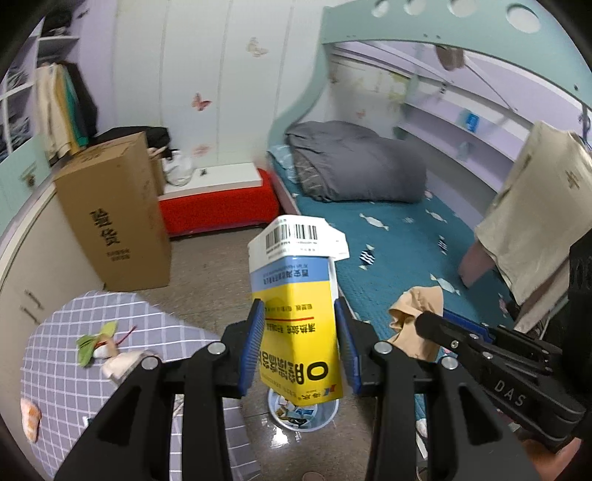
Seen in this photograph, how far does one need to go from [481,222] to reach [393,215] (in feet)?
2.068

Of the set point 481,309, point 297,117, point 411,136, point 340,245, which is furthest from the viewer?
point 411,136

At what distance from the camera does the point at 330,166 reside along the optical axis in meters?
1.140

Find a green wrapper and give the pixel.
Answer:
(91, 340)

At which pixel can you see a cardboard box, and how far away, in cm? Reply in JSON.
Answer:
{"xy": [115, 218], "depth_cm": 80.4}

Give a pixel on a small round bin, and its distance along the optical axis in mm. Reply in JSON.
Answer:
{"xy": [302, 412], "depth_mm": 787}

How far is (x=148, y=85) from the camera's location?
3.034 ft

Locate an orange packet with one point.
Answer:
(29, 417)

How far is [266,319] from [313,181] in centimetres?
111.6

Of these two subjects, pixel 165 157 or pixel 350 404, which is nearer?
pixel 350 404

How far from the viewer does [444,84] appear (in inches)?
43.83

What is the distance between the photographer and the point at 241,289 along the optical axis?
1.274 meters

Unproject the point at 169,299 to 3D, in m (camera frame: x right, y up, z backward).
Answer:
(-0.742, -0.300, -1.142)

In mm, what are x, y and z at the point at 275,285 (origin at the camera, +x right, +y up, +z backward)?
(-11, -18, -109)

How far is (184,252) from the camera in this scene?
55.45 inches

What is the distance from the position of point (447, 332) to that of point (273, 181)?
1.576 meters

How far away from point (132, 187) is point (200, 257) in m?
0.715

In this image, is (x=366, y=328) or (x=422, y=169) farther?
(x=422, y=169)

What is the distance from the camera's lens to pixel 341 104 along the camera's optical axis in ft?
4.850

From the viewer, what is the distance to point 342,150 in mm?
1212

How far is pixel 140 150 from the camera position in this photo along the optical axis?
83.4cm

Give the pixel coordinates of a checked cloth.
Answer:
(73, 355)
